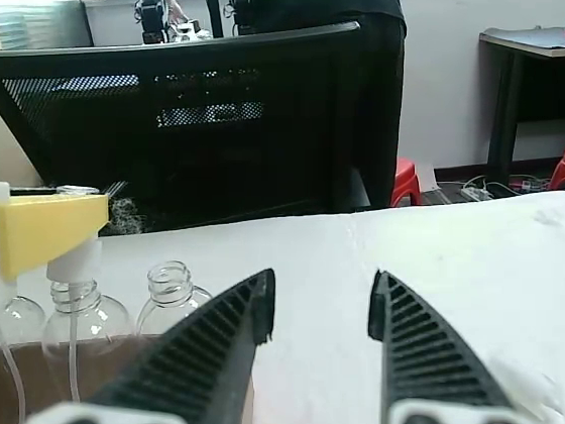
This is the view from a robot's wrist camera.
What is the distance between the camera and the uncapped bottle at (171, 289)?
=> The camera is 22.0 cm from the uncapped bottle at (171, 289).
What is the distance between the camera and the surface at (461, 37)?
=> The camera is 192.9 cm from the surface at (461, 37).
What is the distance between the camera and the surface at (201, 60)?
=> The camera is 55.6 cm from the surface at (201, 60).
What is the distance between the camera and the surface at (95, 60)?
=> The camera is 54.9 cm from the surface at (95, 60).
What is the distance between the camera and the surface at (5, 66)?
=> The camera is 55.5 cm from the surface at (5, 66).
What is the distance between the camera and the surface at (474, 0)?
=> The camera is 187.0 cm from the surface at (474, 0).
